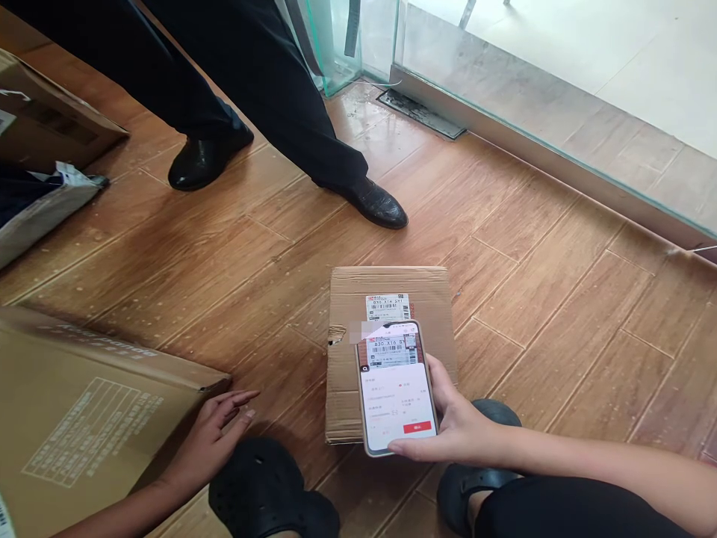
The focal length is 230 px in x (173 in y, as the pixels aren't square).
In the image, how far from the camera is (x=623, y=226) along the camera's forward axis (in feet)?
1.752

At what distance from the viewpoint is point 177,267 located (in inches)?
22.62

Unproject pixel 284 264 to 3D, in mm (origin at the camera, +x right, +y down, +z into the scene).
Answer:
(-164, -14, 558)

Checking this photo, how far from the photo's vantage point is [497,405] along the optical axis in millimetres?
416

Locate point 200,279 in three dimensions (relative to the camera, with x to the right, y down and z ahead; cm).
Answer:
(-33.8, 3.1, 56.5)

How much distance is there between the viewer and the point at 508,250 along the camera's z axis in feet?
1.732

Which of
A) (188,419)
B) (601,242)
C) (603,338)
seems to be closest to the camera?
(188,419)

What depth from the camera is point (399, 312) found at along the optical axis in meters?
0.408

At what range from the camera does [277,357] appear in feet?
1.671

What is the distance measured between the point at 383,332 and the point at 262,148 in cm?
68.1

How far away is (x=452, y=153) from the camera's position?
1.958 ft

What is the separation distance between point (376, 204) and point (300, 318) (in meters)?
0.373

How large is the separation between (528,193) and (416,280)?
18.63 inches

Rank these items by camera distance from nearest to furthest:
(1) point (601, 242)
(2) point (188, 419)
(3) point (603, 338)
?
(2) point (188, 419), (3) point (603, 338), (1) point (601, 242)

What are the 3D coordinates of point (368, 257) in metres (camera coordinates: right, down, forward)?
(0.026, -0.036, 0.546)

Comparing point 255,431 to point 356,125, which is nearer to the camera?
point 255,431

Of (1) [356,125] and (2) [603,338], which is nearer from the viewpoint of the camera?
(2) [603,338]

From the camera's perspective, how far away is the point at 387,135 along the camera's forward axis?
62.5 cm

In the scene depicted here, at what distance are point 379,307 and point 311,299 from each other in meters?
0.185

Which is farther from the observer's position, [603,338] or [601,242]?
[601,242]

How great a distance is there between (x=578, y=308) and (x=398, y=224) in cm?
51.1

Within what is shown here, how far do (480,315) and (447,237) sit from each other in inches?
10.05

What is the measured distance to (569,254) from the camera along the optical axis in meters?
0.516
